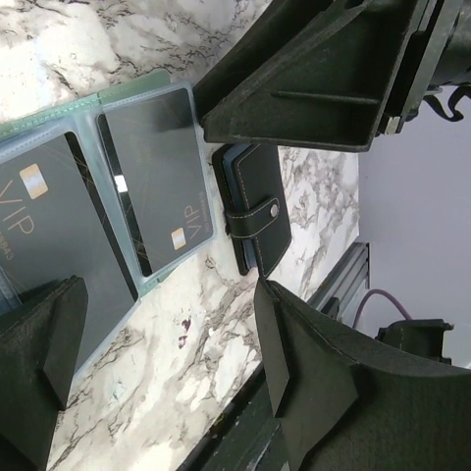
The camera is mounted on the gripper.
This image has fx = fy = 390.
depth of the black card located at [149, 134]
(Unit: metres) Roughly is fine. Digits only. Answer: 0.19
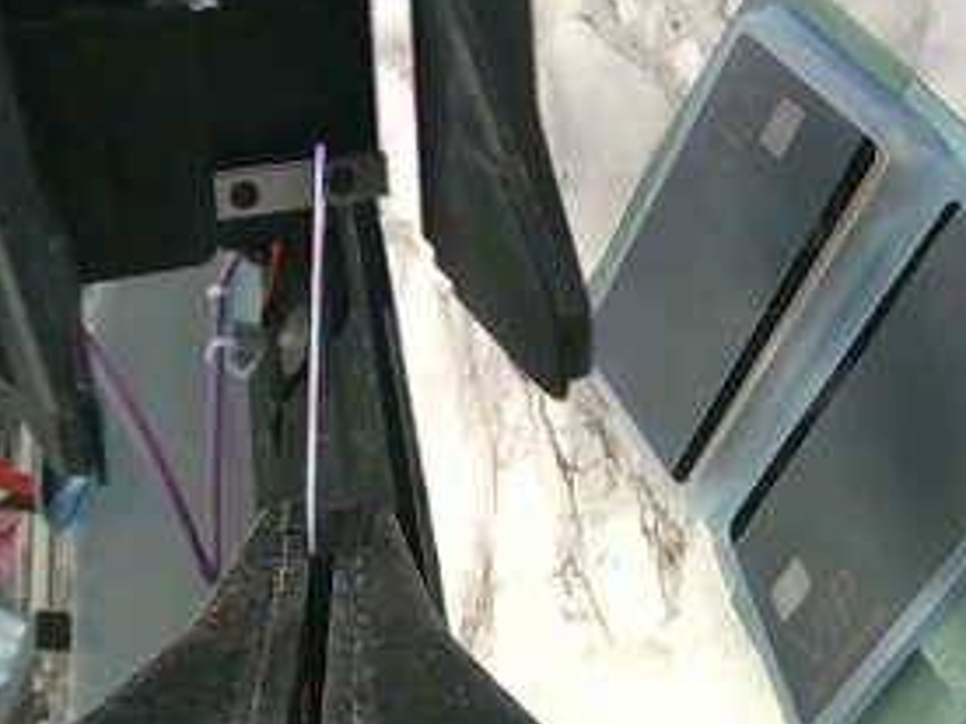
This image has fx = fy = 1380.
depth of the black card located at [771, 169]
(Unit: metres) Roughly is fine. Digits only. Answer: 0.28
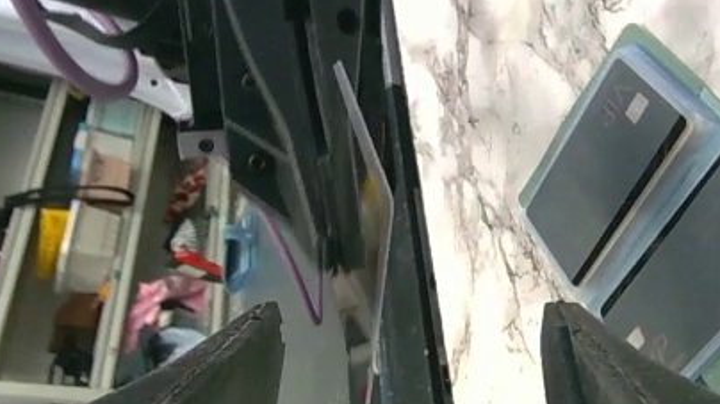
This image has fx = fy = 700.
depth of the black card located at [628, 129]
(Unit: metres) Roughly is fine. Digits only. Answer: 0.28
